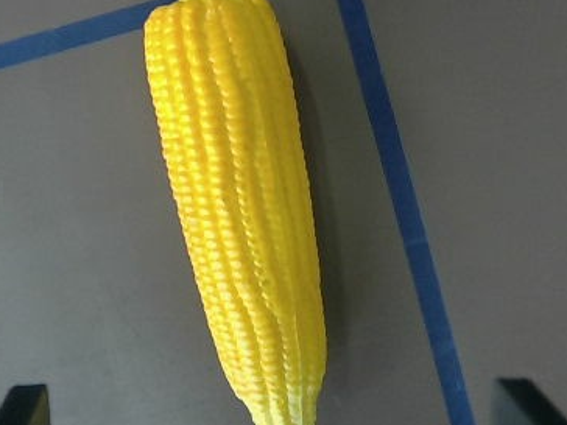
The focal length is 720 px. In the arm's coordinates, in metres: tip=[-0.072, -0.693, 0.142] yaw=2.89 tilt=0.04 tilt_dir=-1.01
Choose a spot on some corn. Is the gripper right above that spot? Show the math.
Corn: at (243, 215)
Where the gripper would land: (251, 284)
Gap right in the picture ~ -0.003 m
Gap up in the picture ~ 0.025 m
Picture right, in the arm's axes = (cos(yaw), sin(yaw)) = (cos(2.89), sin(2.89)) = (-0.969, 0.249)
Picture up, in the arm's axes = (-sin(yaw), cos(yaw)) = (-0.249, -0.969)
Move = gap right * picture right + gap up * picture up = -0.003 * (-0.969, 0.249) + 0.025 * (-0.249, -0.969) = (-0.003, -0.025) m
Goal = tip + move = (-0.072, -0.693) + (-0.003, -0.025) = (-0.075, -0.718) m
Distance to move = sqrt((-0.003)**2 + (-0.025)**2) = 0.025 m
Lined up (within 0.02 m)? 0.025 >= 0.02, so no
